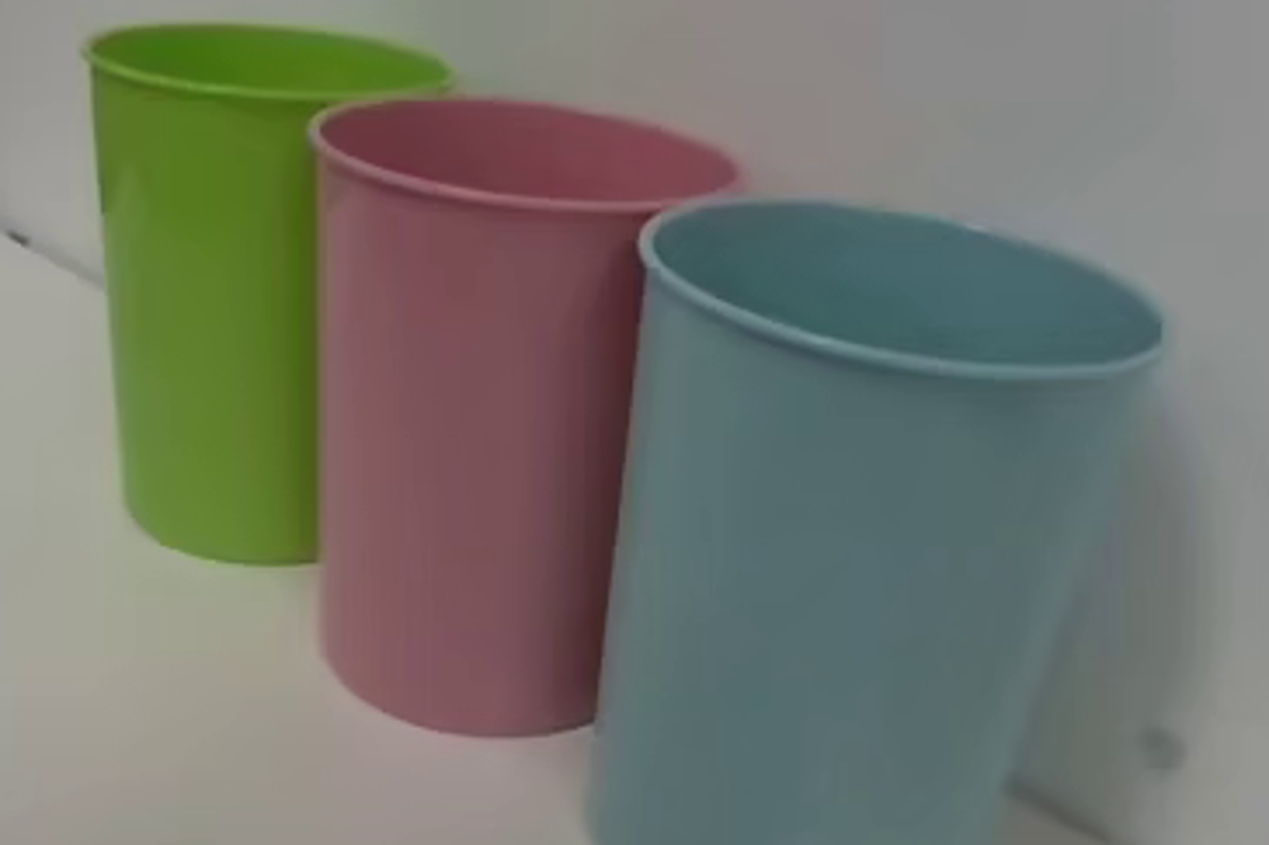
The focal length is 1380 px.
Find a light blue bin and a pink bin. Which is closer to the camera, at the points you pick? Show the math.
Light blue bin: pixel (850, 533), depth ~ 38.2 cm
Pink bin: pixel (481, 311), depth ~ 46.5 cm
Compare the depths: 38.2 < 46.5
Answer: light blue bin
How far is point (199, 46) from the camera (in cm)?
67.0
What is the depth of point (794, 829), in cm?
43.7
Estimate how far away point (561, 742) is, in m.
0.562
